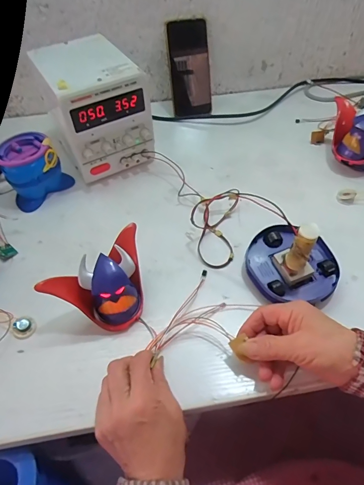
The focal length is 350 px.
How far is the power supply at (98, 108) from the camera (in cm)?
55.6
